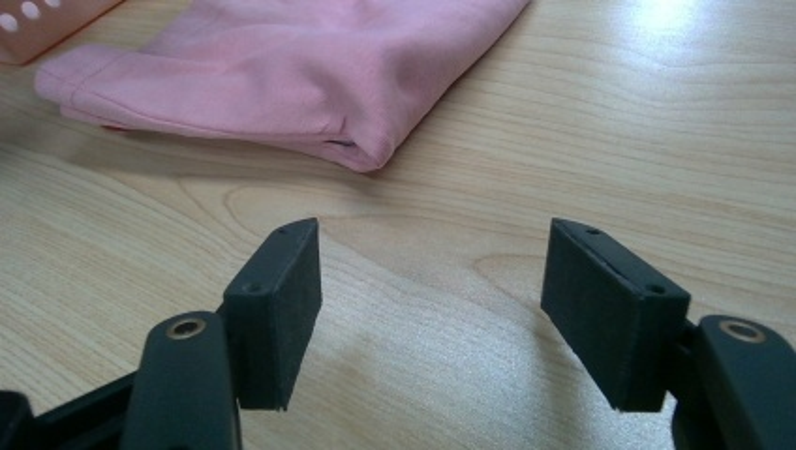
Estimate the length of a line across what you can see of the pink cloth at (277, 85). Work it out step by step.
True size ≈ 16.2 cm
Endpoints: (36, 85), (449, 85)
Size in pixels = 449 - 36 = 413 px
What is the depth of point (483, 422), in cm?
10.0
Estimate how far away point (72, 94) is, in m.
0.158
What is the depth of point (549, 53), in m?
0.188
